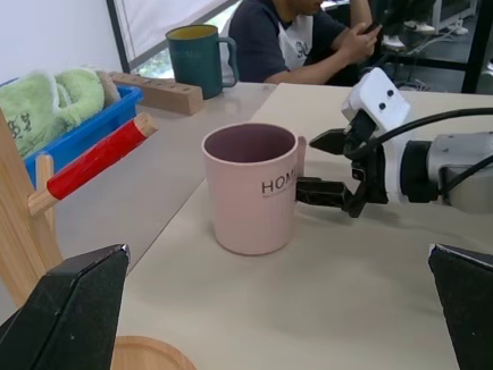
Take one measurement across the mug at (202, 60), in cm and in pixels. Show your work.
Real span ≈ 10.2 cm
Edges: (173, 67), (236, 54)
Span in pixels = √((236 − 173)² + (67 − 54)²) = 64 px
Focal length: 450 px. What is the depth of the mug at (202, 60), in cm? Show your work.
Distance from the camera = focal length × real span / span in pixels = 450 × 10.2 / 64 = 71.7 cm
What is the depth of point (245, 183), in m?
0.356
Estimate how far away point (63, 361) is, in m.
0.067
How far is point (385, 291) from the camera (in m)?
0.362
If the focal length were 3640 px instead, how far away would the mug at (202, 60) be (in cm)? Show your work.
Distance from the camera = focal length × real span / span in pixels = 3640 × 10.2 / 64 = 580.1 cm
